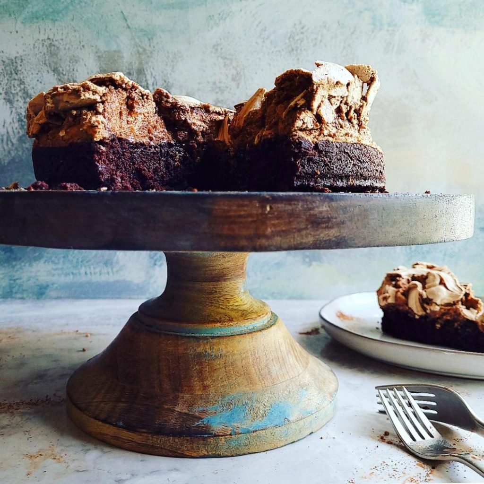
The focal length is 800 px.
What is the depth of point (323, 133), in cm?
46.9
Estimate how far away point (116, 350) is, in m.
0.49
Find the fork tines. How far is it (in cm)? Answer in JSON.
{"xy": [406, 415], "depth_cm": 48.2}
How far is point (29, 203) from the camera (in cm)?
38.4
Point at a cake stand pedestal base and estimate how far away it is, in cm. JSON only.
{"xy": [203, 370], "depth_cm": 46.8}
